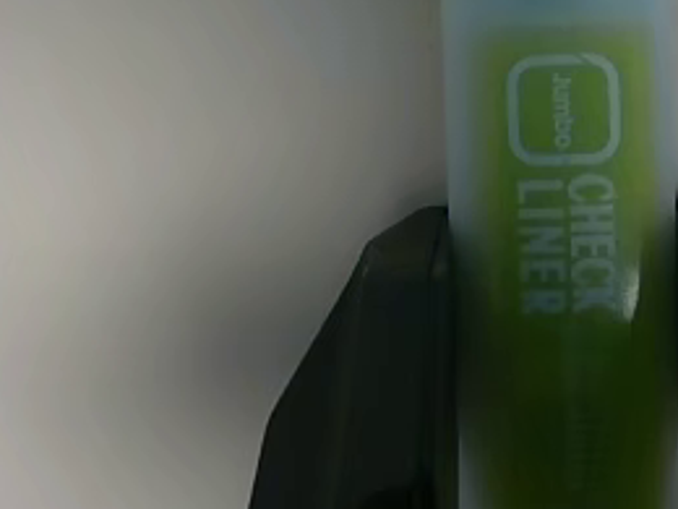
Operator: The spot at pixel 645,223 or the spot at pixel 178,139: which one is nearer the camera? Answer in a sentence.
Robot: Between the spot at pixel 645,223 and the spot at pixel 178,139, the one closer to the camera is the spot at pixel 645,223.
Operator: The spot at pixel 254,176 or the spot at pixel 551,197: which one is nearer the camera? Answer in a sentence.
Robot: Between the spot at pixel 254,176 and the spot at pixel 551,197, the one closer to the camera is the spot at pixel 551,197.
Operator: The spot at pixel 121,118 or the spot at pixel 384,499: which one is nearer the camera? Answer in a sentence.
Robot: Between the spot at pixel 121,118 and the spot at pixel 384,499, the one closer to the camera is the spot at pixel 384,499.
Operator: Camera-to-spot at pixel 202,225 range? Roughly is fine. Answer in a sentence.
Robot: From the lens, the spot at pixel 202,225 is about 129 millimeters away.
